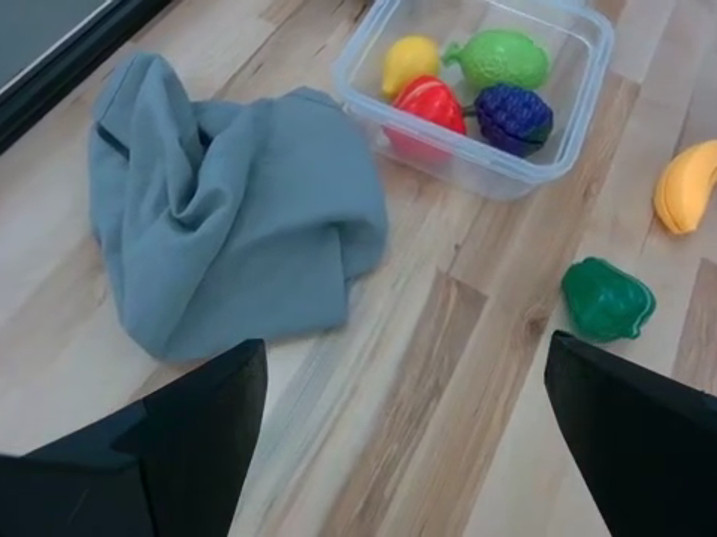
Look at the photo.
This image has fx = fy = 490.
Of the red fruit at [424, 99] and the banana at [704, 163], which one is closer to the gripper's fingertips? red fruit
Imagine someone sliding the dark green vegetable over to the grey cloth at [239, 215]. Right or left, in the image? left
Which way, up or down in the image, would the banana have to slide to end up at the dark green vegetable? down
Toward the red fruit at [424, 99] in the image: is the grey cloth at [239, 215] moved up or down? up
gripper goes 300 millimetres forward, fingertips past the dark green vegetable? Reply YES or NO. YES.
